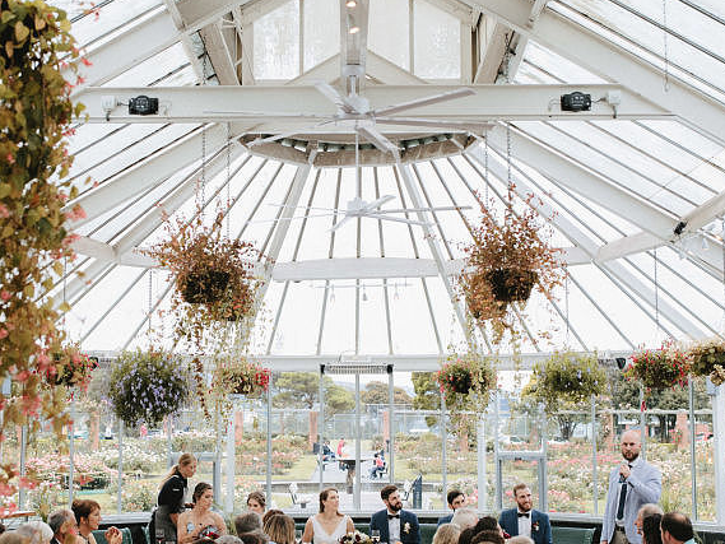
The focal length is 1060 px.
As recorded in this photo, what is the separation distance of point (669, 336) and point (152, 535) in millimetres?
7204

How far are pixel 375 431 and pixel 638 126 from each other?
8.32m

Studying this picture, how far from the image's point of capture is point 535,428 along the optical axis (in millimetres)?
16286

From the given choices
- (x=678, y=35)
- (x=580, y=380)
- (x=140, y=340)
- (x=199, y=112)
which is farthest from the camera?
(x=140, y=340)

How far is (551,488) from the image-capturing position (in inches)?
632

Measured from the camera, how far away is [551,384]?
12.8 m

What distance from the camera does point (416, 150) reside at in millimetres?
12973

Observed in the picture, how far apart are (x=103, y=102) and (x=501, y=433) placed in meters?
9.41

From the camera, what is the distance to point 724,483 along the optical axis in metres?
14.4

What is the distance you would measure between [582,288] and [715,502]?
3353 millimetres

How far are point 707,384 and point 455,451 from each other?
427cm

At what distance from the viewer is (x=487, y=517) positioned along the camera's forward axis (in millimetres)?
8620

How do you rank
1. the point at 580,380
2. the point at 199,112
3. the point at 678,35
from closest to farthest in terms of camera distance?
the point at 678,35 → the point at 199,112 → the point at 580,380

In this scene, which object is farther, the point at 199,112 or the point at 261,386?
the point at 261,386

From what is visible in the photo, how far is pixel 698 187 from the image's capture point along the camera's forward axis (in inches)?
423

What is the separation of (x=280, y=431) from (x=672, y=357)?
24.4 feet

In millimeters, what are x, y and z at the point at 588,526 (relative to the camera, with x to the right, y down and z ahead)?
(3140, 3551, 15038)

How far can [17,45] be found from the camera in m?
2.85

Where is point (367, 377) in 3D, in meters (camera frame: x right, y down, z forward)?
(0.08, 1.69, 17.07)

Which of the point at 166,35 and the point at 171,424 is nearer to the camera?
the point at 166,35

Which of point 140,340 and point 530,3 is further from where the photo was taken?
point 140,340

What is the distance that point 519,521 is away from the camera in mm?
11494

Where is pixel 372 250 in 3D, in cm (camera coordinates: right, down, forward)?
(15, -34, 1645)
